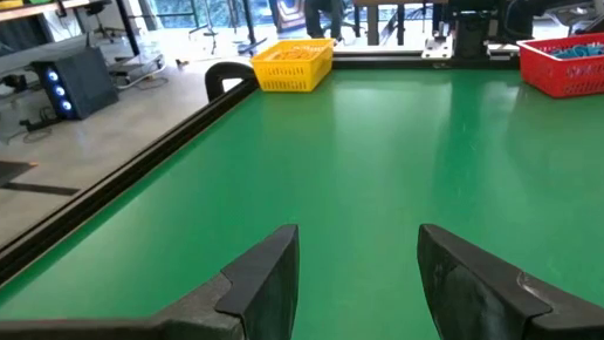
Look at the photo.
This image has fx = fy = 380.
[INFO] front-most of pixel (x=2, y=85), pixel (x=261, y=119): pixel (x=261, y=119)
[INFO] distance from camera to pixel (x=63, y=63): 290.8 cm
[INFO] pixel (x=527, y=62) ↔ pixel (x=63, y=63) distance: 322.4 cm
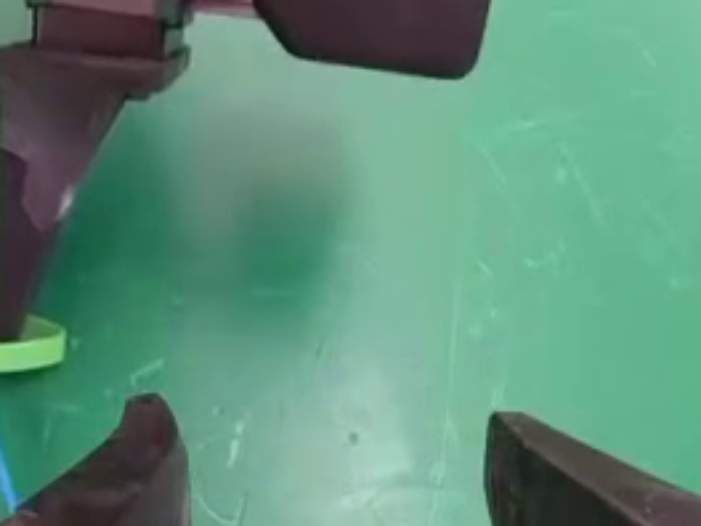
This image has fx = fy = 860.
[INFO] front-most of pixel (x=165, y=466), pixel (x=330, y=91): pixel (x=165, y=466)
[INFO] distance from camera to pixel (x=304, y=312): 20.8 cm
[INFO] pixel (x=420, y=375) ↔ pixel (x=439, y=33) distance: 8.9 cm
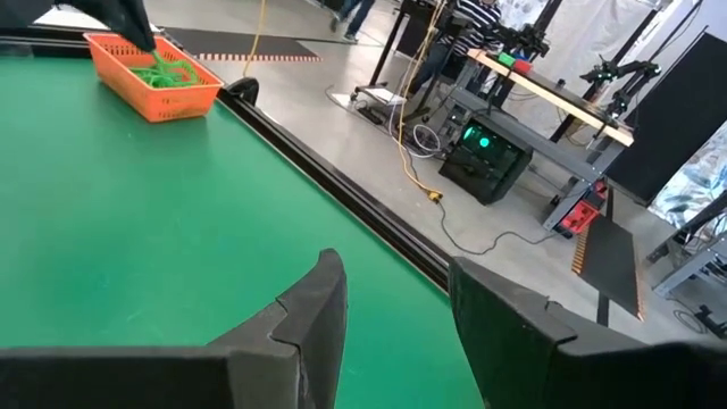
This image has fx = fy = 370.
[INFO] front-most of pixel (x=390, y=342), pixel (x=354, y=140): pixel (x=390, y=342)
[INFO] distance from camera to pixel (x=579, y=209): 272.8 cm
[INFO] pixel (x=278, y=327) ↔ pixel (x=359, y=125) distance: 302.2 cm
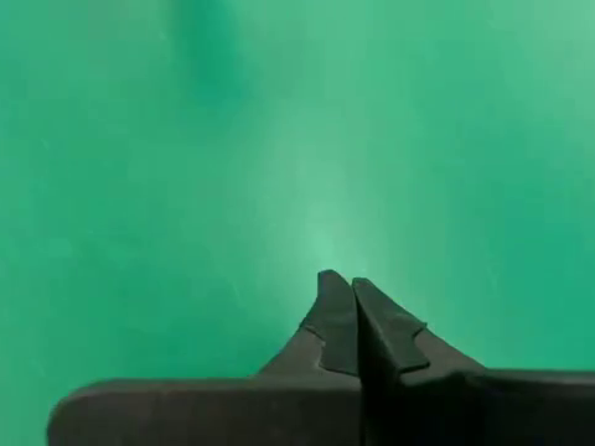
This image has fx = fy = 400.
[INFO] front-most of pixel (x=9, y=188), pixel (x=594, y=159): pixel (x=9, y=188)
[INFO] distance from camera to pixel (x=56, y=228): 18.9 cm
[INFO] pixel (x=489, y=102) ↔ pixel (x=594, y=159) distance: 6.8 cm
